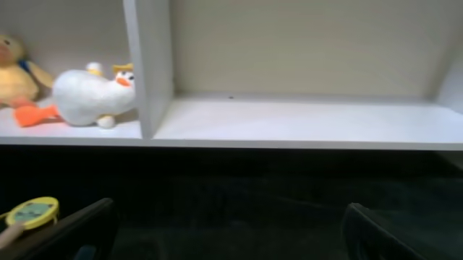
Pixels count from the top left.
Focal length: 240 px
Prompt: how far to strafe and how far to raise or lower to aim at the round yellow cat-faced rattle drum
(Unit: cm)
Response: 24.4 cm left and 15.1 cm down.

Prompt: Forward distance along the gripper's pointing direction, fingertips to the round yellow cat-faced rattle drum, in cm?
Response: About 13.0 cm.

